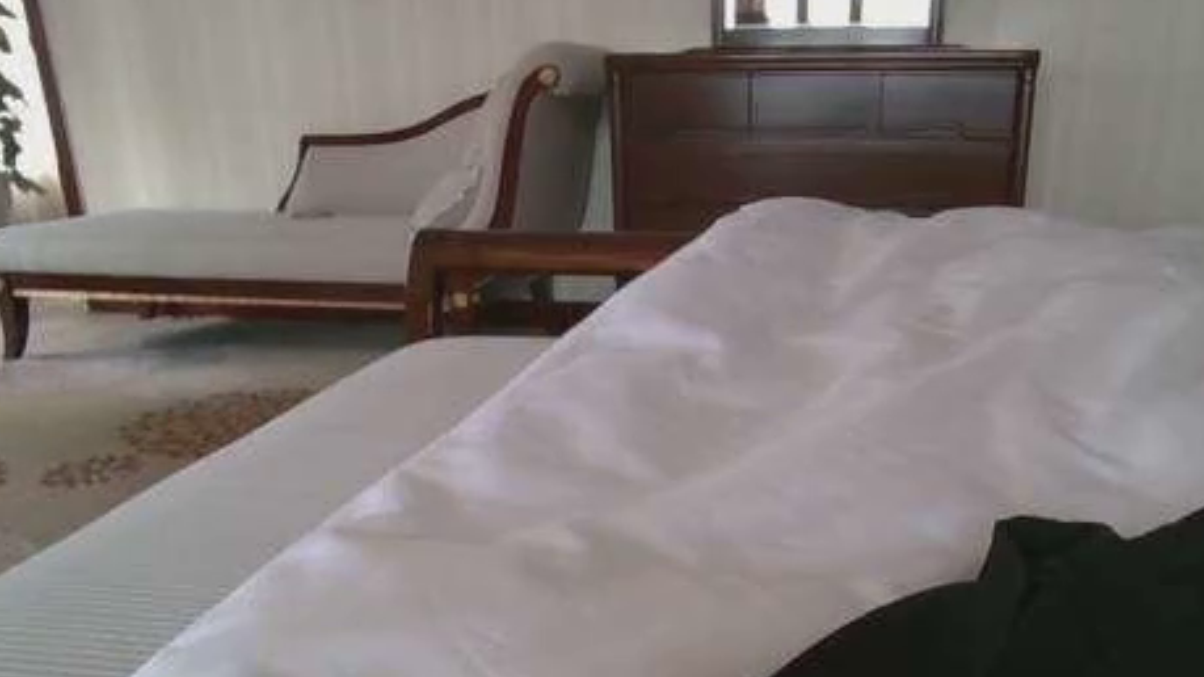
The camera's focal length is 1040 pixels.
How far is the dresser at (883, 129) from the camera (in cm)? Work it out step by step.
Physical size ≈ 114.3 cm
Edge pixels: (614, 144), (1030, 122)
Apparent size = sqrt((1030 - 614)^2 + (144 - 122)^2) = 417 px
Depth = focal length * physical size / apparent size = 1040 * 114.3 / 417 = 285.1 cm
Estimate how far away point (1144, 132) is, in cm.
313.6
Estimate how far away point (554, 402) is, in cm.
51.8
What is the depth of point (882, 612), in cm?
31.3
